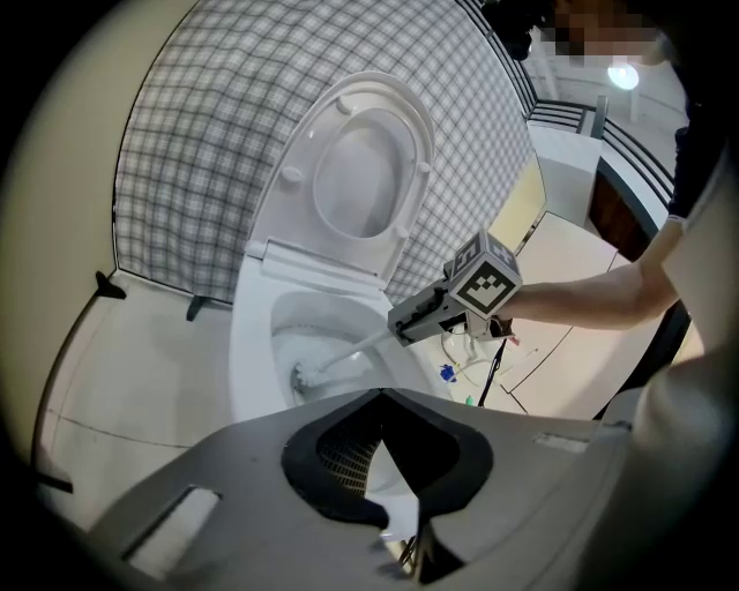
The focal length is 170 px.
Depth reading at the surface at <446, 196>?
77.7cm

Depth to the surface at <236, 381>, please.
13.5cm

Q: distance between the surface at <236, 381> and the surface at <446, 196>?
101.1cm

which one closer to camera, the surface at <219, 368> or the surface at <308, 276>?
the surface at <308, 276>

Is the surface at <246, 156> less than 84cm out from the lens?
yep

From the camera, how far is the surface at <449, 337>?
144.1cm

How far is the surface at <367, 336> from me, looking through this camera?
43.9cm

